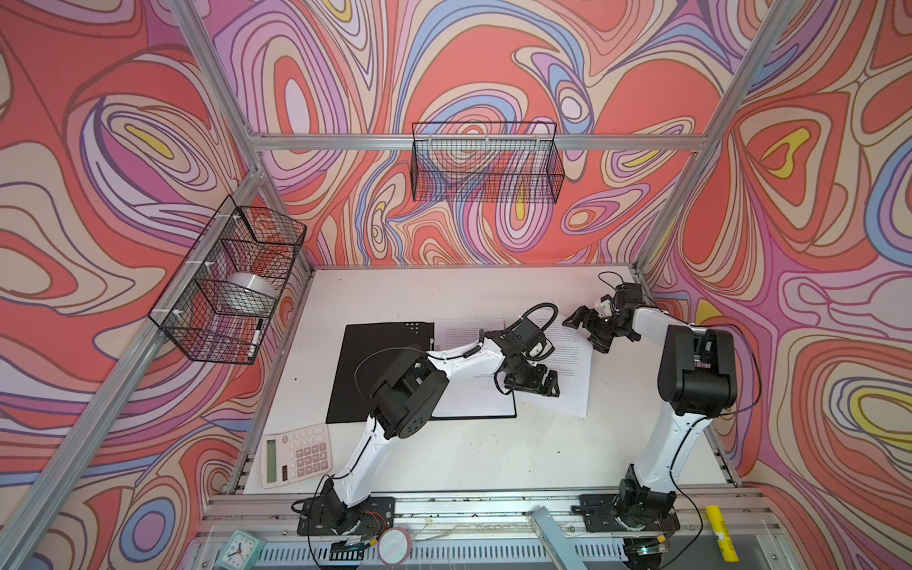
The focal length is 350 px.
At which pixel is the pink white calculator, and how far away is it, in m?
(289, 456), 0.803 m
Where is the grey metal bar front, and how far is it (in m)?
(547, 526), 0.704 m
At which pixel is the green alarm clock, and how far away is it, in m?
(246, 548), 0.691 m
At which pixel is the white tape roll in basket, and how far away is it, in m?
(254, 282), 0.739 m
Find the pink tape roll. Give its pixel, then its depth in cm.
(391, 540), 68.1 cm
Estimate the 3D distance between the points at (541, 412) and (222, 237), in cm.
86.2
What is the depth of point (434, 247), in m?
1.22
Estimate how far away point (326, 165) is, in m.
0.99
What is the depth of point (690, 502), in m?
0.65
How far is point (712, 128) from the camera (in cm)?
89.8
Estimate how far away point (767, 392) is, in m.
0.76
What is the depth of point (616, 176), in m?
1.03
